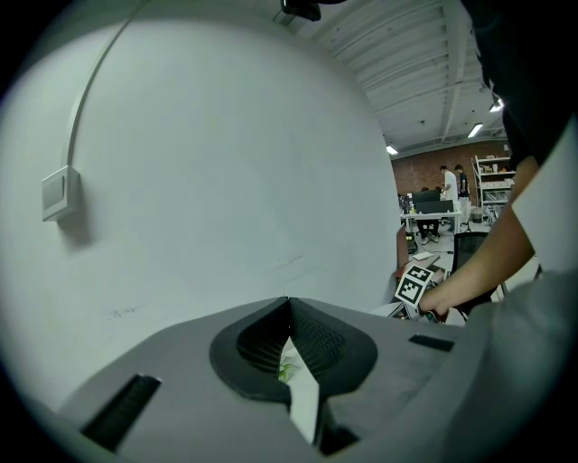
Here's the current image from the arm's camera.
**Question:** How much distance separates the camera from the spot at pixel x=329, y=268 (centimetres)? Leave out the unit.
**Answer:** 49.7

**Question:** At what distance from the camera does the spot at pixel x=172, y=176 appear (centimetres)? Leave out the unit.
**Answer:** 22.2

**Question:** What is the depth value of the spot at pixel x=396, y=160 (centimetres)? Leave out the unit.
**Answer:** 444.9

**Question:** Guess how far the spot at pixel x=288, y=141 is from the lens. In centimetres, please. Leave out the unit.
**Answer:** 39.5

**Question:** quick check: the spot at pixel x=330, y=134 or the spot at pixel x=173, y=191 closer to cam?
**Answer:** spot at pixel x=173, y=191

**Question:** Looking at this photo, what's the depth of the spot at pixel x=340, y=179 (centimetres)? Leave out the unit.
**Answer:** 55.3

**Question:** how far away is the spot at pixel x=173, y=191 from the spot at pixel x=288, y=141
In centimetres, please. Leave out the unit.
**Answer:** 35.8

